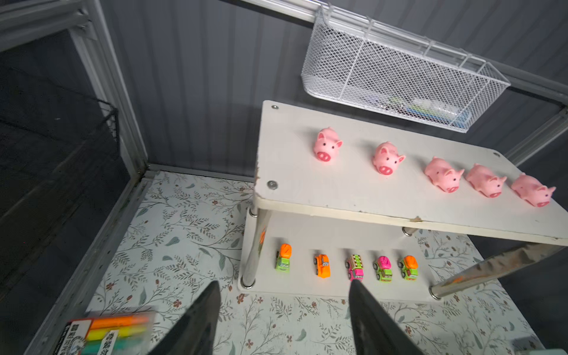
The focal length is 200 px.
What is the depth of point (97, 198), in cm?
49.0
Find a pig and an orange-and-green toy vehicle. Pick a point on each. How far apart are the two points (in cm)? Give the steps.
Pig: pixel (486, 182), depth: about 28.9 cm
Orange-and-green toy vehicle: pixel (407, 264), depth: about 49.6 cm
Difference in the image plane: about 19.4 cm
Depth difference = 49.6 - 28.9 = 20.7 cm
Total distance = sqrt(difference in the image plane^2 + depth difference^2) = sqrt(19.4^2 + 20.7^2) = 28.4 cm
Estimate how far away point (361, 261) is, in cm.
46.5
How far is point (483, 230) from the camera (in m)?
0.251
